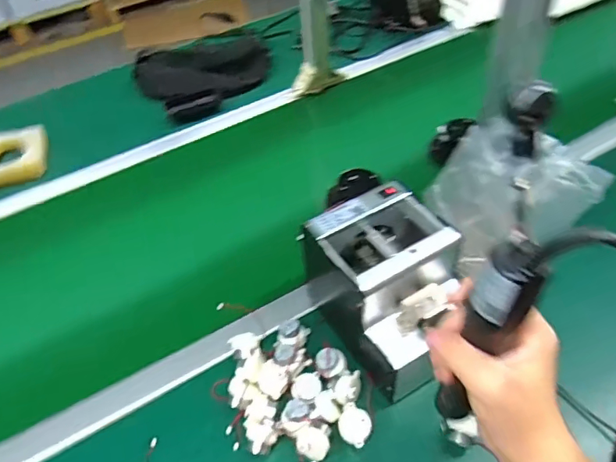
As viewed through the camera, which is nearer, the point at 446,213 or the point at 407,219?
the point at 407,219

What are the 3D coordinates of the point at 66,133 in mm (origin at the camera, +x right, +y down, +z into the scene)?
(-489, -199, 1000)

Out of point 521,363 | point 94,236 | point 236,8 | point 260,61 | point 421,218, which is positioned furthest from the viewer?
point 236,8

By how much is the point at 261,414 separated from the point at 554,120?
1998mm

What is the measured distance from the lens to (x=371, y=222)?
1.825 feet

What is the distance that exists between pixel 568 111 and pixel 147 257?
1750 millimetres

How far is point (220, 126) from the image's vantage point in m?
0.96

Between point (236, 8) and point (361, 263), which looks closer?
point (361, 263)

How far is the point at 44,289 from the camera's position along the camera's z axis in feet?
2.98

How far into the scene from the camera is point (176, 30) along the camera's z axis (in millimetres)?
2609

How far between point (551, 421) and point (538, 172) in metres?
0.30

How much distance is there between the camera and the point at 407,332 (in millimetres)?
521

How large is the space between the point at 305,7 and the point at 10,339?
78.8cm

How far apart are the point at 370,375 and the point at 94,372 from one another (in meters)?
0.61

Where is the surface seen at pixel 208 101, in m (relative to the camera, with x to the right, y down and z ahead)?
(-0.192, -0.251, 0.964)

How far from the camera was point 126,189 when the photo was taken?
929 mm

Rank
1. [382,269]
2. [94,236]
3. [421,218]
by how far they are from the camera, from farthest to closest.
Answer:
[94,236]
[421,218]
[382,269]

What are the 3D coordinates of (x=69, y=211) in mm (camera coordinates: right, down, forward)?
(-438, -37, 908)

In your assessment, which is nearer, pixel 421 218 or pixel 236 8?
pixel 421 218

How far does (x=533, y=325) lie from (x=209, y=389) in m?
0.37

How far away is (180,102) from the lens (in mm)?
953

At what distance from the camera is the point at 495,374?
0.34 meters

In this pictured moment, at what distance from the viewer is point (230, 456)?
0.51 metres
